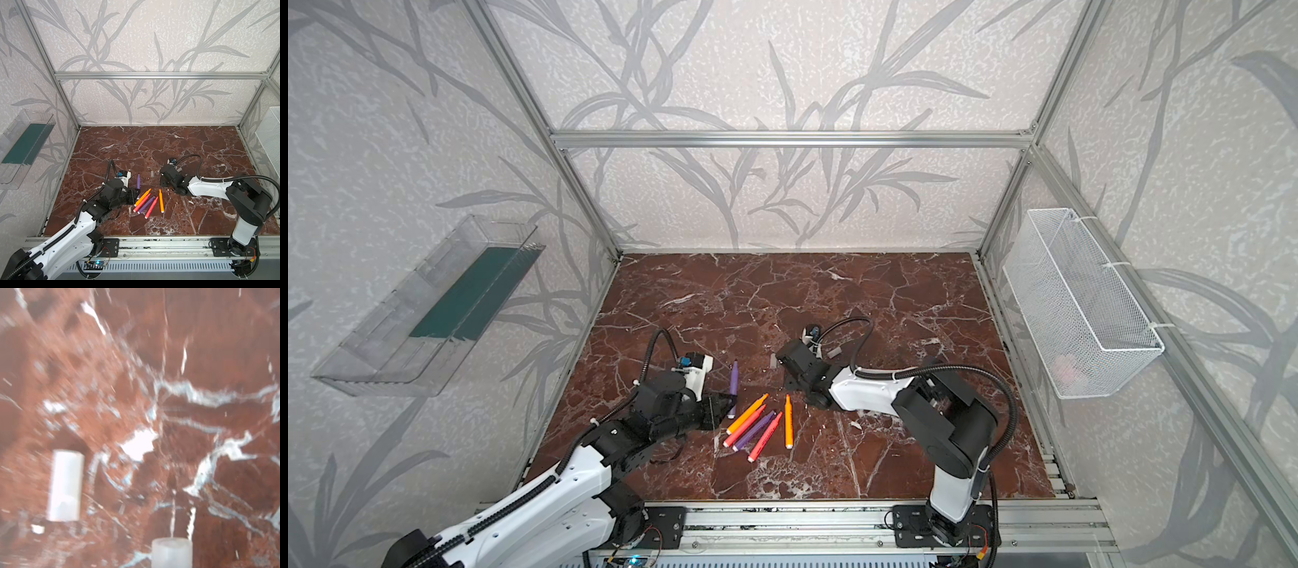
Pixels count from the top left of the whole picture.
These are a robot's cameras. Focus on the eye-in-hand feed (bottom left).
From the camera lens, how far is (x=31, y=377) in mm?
186

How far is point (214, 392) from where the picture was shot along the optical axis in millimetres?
133

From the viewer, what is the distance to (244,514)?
0.11 m

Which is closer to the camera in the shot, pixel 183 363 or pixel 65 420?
pixel 183 363

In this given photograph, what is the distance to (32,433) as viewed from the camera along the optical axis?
17.4 cm

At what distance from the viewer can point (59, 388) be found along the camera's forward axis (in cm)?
17.4

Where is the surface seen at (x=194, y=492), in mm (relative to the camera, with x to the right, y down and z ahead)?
(29, 31, 125)

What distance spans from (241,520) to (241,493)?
12mm

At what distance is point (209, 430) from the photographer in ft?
0.42

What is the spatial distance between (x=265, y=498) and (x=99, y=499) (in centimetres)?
8.9

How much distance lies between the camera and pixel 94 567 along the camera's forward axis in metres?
0.14

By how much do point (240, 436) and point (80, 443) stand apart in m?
0.10

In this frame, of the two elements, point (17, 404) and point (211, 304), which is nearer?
point (211, 304)

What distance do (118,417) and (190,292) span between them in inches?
3.33

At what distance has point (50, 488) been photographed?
0.16 metres

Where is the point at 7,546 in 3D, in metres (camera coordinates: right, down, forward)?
(-0.080, 0.068, 0.161)
